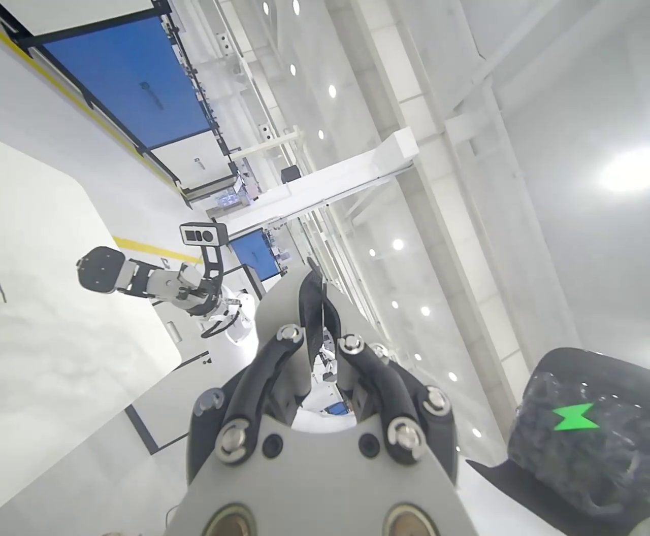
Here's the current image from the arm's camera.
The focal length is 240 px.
Estimate how far pixel column 66, row 96 lies from pixel column 548, row 305 in the physical scene. Tell me briefly.
Just about 4.61 m.

Estimate how far from the lens pixel column 557, row 219 is. Tell me briefly.
Close to 1.98 m.

Which of these two is further from the camera: pixel column 66, row 96, pixel column 489, row 416? Answer in a sentence.
Pixel column 489, row 416 is farther.

How much distance separates the camera from pixel column 363, row 99? Answer in a sentence.
That's 3.16 m.

How far is it from pixel column 489, row 416 over to pixel column 319, row 130? Tell me briefly.
5.83 m or so.

the depth at pixel column 522, row 384? Answer in a sentence.
It's 2.93 m away.

